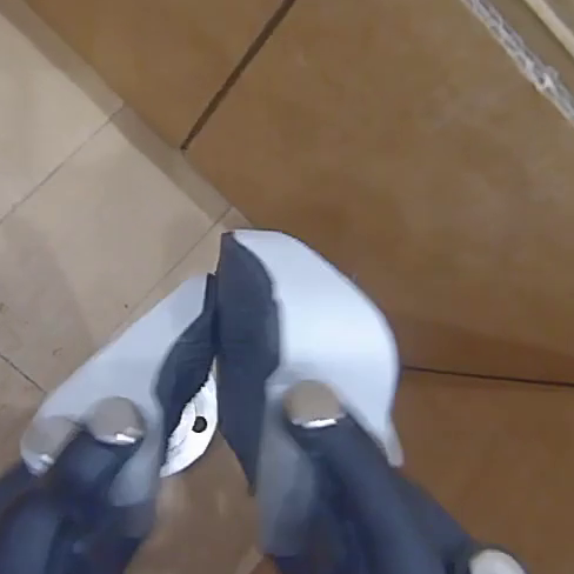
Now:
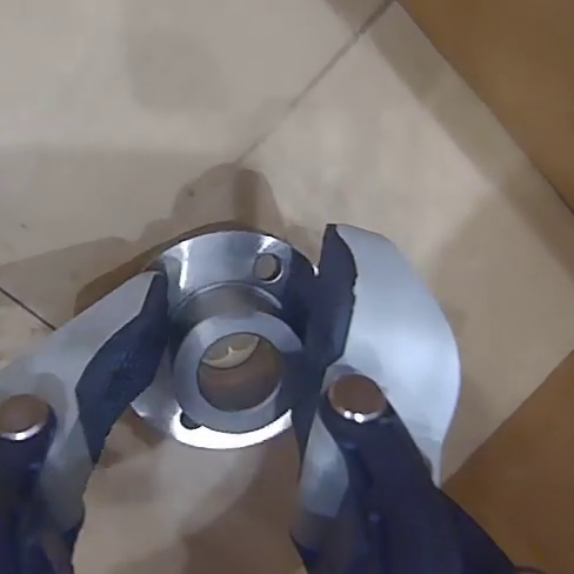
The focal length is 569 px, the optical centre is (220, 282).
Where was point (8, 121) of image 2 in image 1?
[25, 263]
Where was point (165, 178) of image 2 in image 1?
[111, 295]
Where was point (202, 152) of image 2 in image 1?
[133, 281]
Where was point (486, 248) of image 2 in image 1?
hidden
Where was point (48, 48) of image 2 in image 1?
[51, 226]
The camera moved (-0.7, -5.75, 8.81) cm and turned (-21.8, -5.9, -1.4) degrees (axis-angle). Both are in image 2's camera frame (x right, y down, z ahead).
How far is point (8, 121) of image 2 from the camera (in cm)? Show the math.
Match in image 1: (25, 263)
Lens distortion: small
Corrected for the turn = (25, 263) rotated by (21.8, 5.9, 1.4) degrees = (78, 32)
Parallax in y = 32 - 121 = -89 px
Pixels from centre = 32 - 282 = -250 px
Depth = (focal length * move down - pixels from centre * move ahead) / parallax = (569 * (-5.75) - (-250) * 8.81) / (-89) = (-3271.75 - (-2202.5)) / (-89) = -1069.25 / (-89) = 12.0 cm
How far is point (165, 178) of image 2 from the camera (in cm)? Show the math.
Match in image 1: (111, 295)
Lens distortion: small
Corrected for the turn = (111, 295) rotated by (21.8, 5.9, 1.4) degrees = (169, 69)
Parallax in y = 69 - 178 = -109 px
Pixels from centre = 69 - 282 = -213 px
Depth = (focal length * move down - pixels from centre * move ahead) / parallax = (569 * (-5.75) - (-213) * 8.81) / (-109) = (-3271.75 - (-1876.53)) / (-109) = -1395.22 / (-109) = 12.8 cm
